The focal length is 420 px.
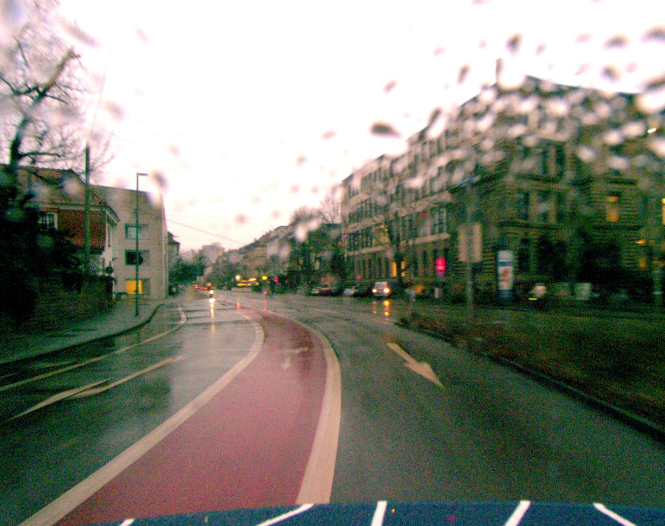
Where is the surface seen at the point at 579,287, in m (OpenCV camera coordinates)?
(19.98, 1.99, 31.64)

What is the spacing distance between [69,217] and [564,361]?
3700 cm

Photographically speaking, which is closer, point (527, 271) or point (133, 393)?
point (133, 393)

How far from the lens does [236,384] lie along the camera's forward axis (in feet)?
25.5

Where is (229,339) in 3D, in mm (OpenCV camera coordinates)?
(-3409, 2670, 14933)

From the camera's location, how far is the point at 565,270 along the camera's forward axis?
33989mm

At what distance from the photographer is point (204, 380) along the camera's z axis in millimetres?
8369

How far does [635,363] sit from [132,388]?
26.9ft

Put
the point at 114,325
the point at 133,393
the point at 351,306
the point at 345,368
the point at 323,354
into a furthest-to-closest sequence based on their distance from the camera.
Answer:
the point at 351,306 > the point at 114,325 > the point at 323,354 > the point at 345,368 > the point at 133,393

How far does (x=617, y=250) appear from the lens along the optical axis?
104 ft

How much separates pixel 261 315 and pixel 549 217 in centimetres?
2876

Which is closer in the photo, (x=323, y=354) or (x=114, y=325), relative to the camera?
(x=323, y=354)

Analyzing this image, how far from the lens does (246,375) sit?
8578 mm

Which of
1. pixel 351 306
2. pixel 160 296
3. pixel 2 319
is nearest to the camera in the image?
pixel 2 319

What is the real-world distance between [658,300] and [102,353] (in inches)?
1217

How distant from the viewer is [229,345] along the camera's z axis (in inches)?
519

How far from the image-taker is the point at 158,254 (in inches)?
2267

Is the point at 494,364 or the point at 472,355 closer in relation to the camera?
the point at 494,364

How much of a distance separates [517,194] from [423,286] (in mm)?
16753

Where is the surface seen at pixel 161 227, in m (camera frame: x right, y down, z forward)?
(-21.35, -4.26, 57.92)

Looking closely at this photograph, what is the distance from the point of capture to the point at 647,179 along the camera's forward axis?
38.9 metres

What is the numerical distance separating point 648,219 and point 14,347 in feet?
160

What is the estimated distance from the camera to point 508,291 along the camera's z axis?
94.3 ft
